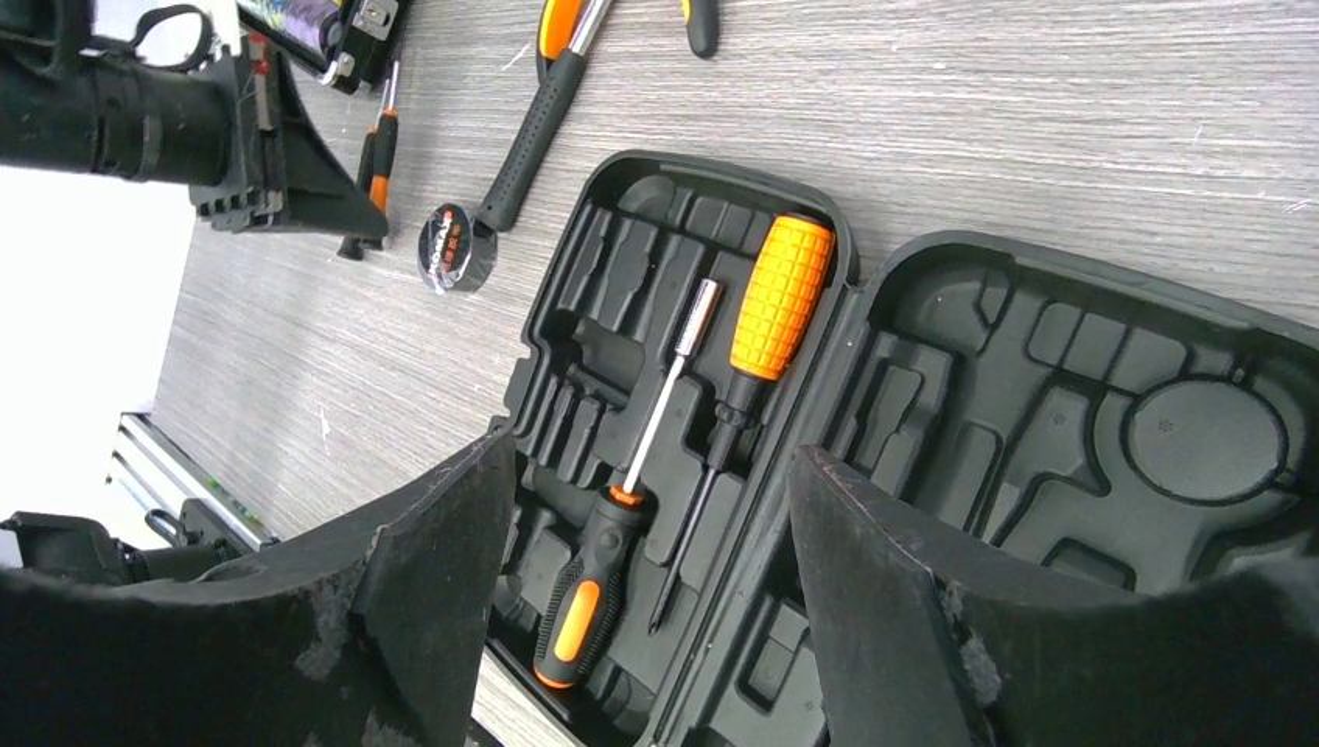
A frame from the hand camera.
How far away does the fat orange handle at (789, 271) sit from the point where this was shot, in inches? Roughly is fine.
approximately 10 in
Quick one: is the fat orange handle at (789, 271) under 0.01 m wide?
no
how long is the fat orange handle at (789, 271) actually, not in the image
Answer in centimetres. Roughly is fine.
approximately 6 cm
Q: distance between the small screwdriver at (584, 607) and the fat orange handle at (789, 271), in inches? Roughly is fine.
approximately 7 in
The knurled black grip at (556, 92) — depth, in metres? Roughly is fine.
approximately 0.37 m
